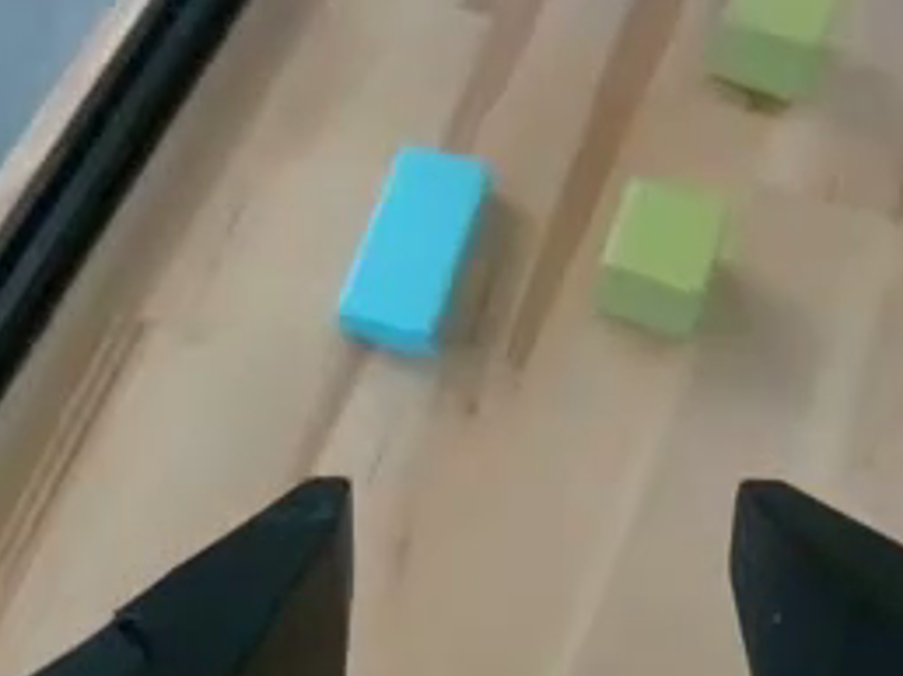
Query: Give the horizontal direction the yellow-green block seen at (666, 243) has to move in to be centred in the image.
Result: Left
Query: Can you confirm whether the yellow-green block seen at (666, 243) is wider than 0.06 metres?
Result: No
